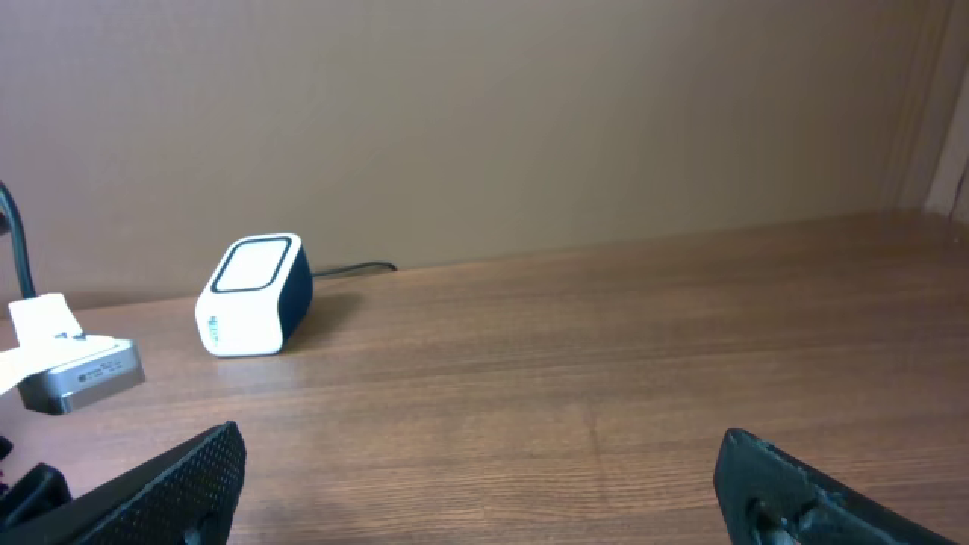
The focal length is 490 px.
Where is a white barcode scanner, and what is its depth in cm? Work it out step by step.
Pixel: (258, 294)
Endpoints: (199, 298), (312, 292)
Span in the image = √((312 - 199)² + (298 - 292)²) = 113 px
True span ≈ 11.3 cm
Depth = focal length · true span / span in the image = 490 · 11.3 / 113 = 49.0 cm
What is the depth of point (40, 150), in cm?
58.3
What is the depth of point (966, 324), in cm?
39.7
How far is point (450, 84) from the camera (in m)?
0.549
